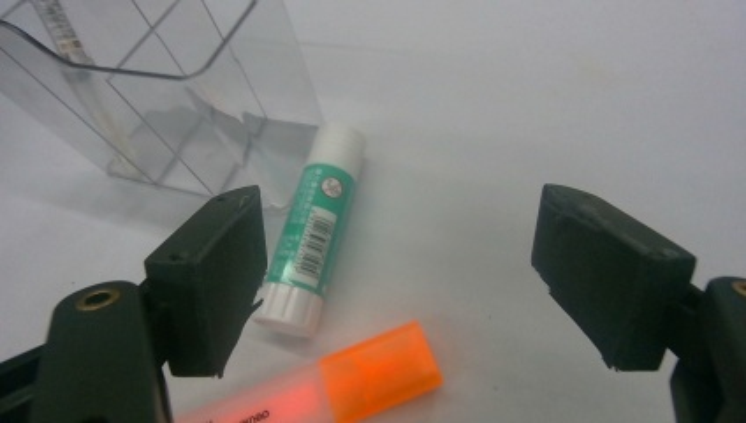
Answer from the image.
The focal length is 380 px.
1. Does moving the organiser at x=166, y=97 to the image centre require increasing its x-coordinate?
yes
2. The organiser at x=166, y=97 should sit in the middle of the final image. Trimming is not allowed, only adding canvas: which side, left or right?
left
